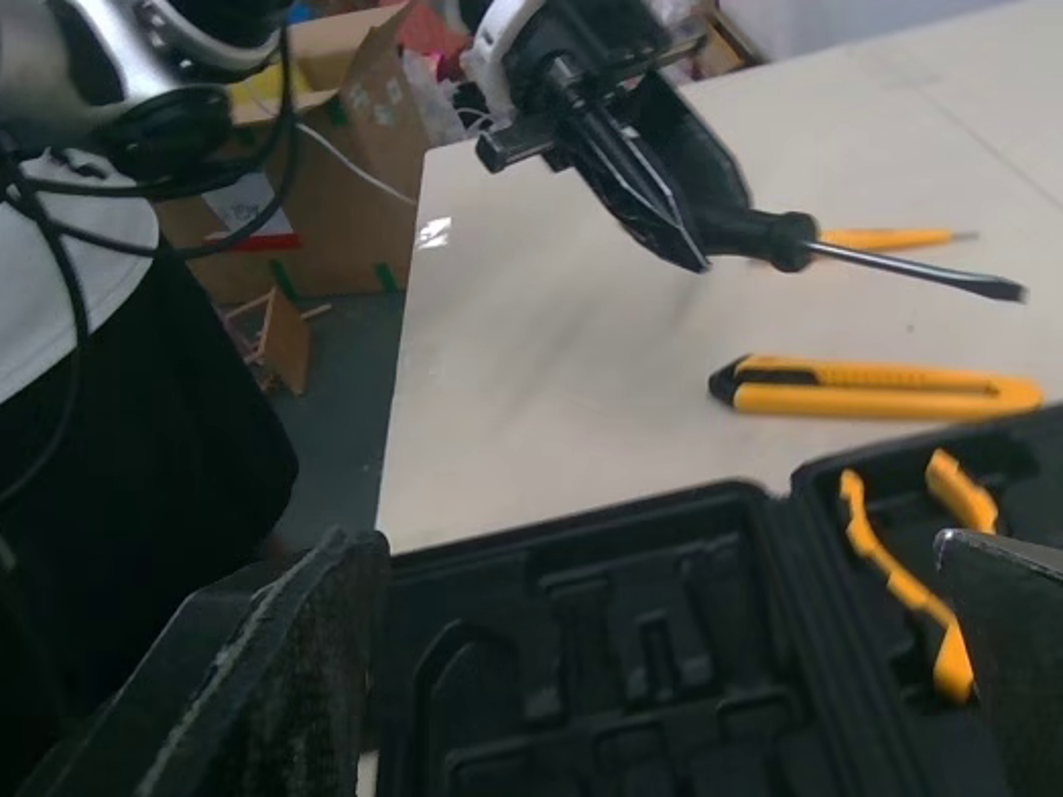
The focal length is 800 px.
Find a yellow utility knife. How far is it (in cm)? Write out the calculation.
Pixel: (759, 385)
Edges: (710, 380), (1040, 402)
Apparent size = √((1040 - 710)² + (402 - 380)²) = 331 px
Actual size ≈ 14.1 cm
Depth = focal length × actual size / apparent size = 800 × 14.1 / 331 = 34.1 cm
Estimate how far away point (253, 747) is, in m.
0.061
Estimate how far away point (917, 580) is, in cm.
26.6
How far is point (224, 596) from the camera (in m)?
0.072
